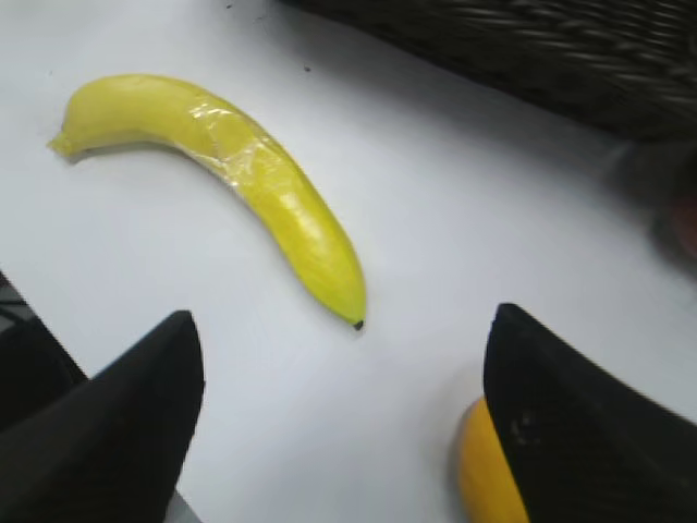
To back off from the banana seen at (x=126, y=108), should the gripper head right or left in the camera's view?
right
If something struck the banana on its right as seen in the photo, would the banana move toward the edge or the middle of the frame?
the edge
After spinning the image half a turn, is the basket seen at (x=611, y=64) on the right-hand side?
no
